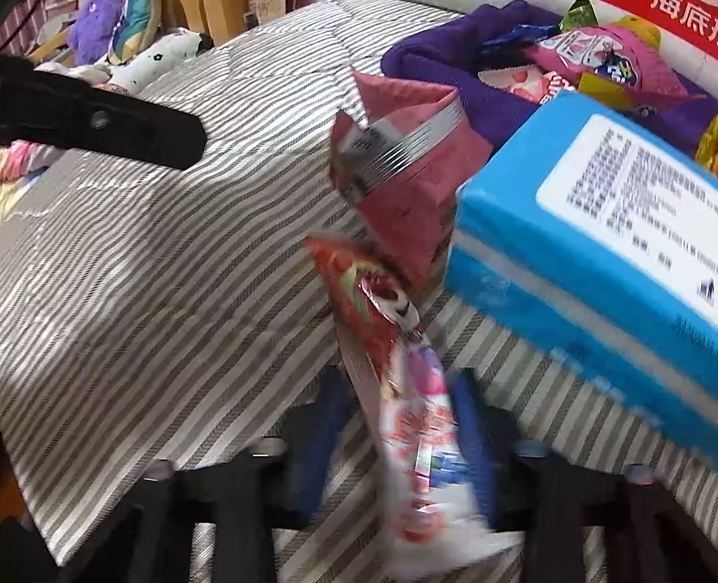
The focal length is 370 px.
> How far apart, point to point, are the point at <710, 257> and the point at <590, 367>?
A. 57 mm B. 31 mm
A.
> Compute the depth of the point at <386, 166> in camera coordinates.
A. 120 mm B. 295 mm C. 188 mm D. 464 mm
A.
> Is the point at <590, 367> more in the foreground than the point at <705, 333>?
A. No B. Yes
A.
> How much farther from the camera is the point at <507, 332> than the point at <710, 257>?
A. 37 mm B. 59 mm
B.
